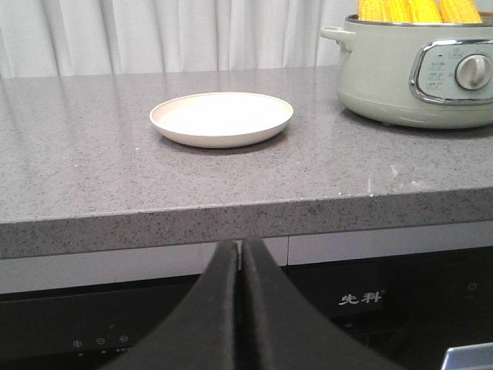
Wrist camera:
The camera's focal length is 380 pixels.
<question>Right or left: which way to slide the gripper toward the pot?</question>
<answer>right</answer>
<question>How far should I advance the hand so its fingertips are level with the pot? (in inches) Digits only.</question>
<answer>14.1</answer>
